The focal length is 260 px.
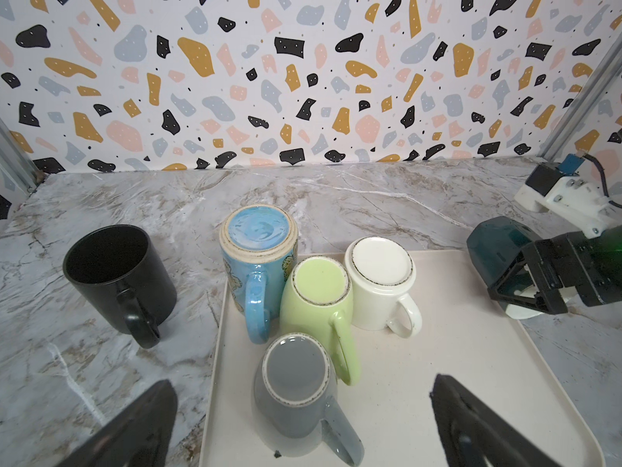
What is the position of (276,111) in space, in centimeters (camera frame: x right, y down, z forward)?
(-6.9, -22.7, 53.0)

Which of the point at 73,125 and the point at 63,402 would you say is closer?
the point at 63,402

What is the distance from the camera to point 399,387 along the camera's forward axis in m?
0.28

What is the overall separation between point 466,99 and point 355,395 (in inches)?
23.91

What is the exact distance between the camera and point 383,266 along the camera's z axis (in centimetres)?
29.4

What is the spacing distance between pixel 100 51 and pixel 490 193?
742mm

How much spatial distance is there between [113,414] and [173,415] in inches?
9.56

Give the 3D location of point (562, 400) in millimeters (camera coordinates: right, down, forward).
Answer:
(272, 168, 282)

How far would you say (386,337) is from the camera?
1.057 ft

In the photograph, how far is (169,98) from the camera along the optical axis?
477mm

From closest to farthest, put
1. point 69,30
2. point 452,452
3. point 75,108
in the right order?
1. point 452,452
2. point 69,30
3. point 75,108

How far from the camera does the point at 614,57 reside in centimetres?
56.3

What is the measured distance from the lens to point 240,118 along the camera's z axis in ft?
1.72

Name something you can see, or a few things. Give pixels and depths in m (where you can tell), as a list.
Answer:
- green mug [318, 295]: 0.238 m
- white mug [379, 283]: 0.278 m
- dark teal mug [495, 252]: 0.327 m
- black mug [118, 274]
- blue mug [257, 259]: 0.250 m
- grey mug [294, 388]: 0.185 m

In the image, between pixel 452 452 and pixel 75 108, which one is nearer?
pixel 452 452

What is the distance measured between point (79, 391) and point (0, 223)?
40.8cm

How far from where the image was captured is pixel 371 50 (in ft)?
1.61

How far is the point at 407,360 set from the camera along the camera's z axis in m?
0.30
